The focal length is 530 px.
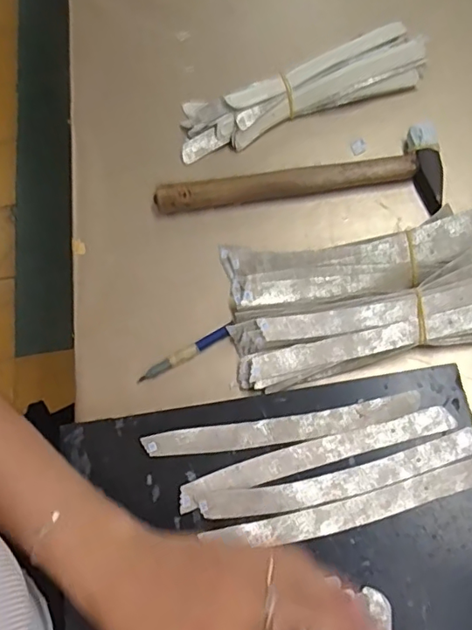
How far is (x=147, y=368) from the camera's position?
0.431m

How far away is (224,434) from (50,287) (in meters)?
0.962

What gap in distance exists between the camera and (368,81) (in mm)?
491

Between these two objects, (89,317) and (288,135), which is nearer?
(89,317)

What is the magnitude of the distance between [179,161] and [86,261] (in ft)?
0.421

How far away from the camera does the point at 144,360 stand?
1.425 ft

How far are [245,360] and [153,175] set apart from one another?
0.206m

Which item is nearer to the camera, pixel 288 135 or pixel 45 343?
pixel 288 135

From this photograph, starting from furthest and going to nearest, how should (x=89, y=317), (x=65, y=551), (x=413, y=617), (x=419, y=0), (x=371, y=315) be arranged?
(x=419, y=0) > (x=89, y=317) > (x=371, y=315) > (x=413, y=617) > (x=65, y=551)

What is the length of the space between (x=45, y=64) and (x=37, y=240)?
58.4 cm

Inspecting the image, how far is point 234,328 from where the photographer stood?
0.421m

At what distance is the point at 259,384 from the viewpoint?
411 millimetres

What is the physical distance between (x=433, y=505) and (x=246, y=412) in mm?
144

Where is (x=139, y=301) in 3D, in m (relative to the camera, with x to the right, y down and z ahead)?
(-0.083, -0.012, 0.459)

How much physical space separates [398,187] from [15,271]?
103.4 cm

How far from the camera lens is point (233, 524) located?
37.0 cm

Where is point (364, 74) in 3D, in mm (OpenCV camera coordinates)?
(119, -224, 488)

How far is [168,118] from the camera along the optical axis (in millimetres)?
523

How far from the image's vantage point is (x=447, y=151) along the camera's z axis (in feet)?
1.548

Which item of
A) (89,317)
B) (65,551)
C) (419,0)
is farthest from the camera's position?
(419,0)

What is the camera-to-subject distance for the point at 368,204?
0.470 m

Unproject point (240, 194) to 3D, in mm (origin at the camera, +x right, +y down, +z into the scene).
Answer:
(4, -108, 472)

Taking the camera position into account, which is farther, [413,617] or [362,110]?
[362,110]
